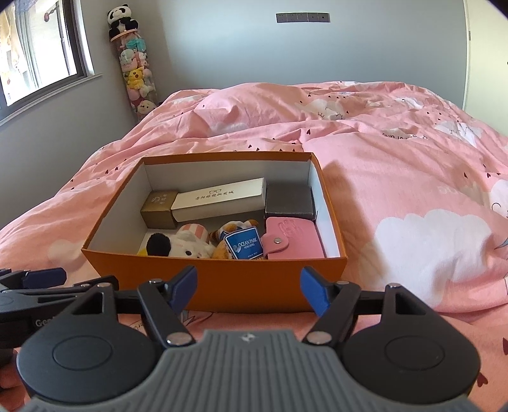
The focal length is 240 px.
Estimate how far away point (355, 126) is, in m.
0.60
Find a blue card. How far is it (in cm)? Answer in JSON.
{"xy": [244, 247], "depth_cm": 27.6}
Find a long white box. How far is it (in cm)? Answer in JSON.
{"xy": [219, 197], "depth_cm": 37.1}
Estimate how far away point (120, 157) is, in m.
0.63
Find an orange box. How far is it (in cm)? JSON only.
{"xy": [222, 285], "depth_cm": 23.9}
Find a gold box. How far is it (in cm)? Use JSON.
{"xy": [158, 209], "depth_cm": 38.1}
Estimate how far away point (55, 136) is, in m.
1.13
